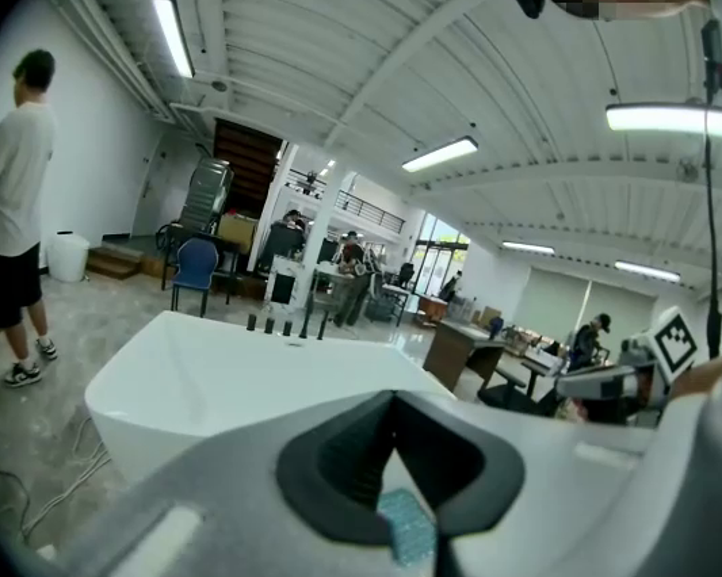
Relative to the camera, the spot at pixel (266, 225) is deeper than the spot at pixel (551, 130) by 2.29 m.
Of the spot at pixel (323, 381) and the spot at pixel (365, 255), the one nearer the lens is the spot at pixel (323, 381).
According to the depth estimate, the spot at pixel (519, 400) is 1.20 m from the camera.
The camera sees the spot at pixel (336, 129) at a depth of 2.41 m.
